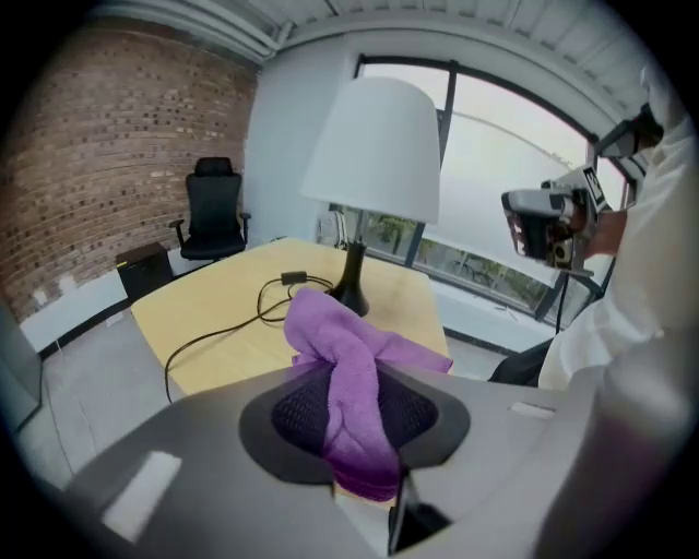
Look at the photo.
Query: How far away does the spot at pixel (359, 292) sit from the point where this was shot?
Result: 325 mm
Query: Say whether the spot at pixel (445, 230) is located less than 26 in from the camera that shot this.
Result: nope
